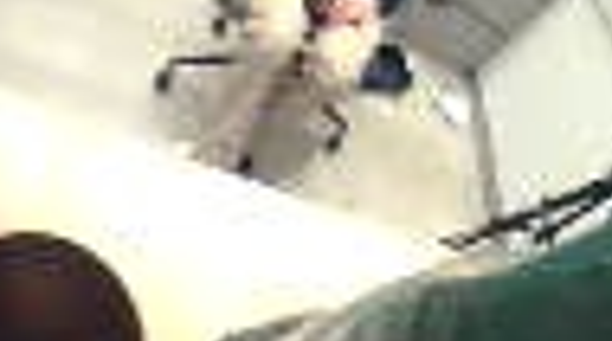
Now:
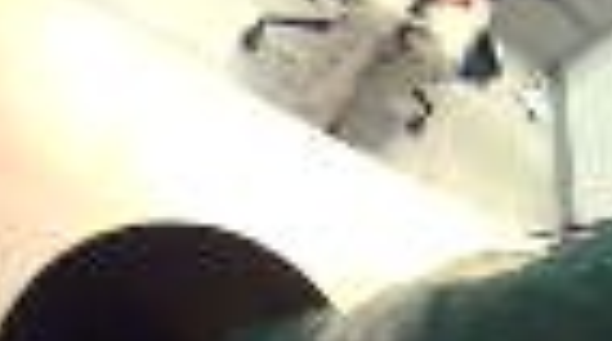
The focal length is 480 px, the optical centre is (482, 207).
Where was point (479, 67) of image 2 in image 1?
[391, 79]
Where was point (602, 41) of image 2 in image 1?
[507, 40]
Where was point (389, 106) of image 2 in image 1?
[301, 128]
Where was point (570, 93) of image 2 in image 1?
[483, 93]
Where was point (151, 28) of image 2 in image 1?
[67, 83]
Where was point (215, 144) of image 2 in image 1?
[108, 187]
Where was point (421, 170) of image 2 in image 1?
[343, 186]
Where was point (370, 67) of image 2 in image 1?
[269, 99]
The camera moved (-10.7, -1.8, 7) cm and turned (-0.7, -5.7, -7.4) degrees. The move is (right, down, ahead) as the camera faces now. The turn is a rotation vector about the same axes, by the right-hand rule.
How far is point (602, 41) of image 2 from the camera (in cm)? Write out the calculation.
Same point in image 1: (507, 40)
Lens distortion: too large to triangulate
Estimated depth ≈ 241.9 cm
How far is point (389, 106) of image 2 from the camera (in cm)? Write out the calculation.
Same point in image 1: (301, 128)
Lens distortion: too large to triangulate
Estimated depth ≈ 167.0 cm
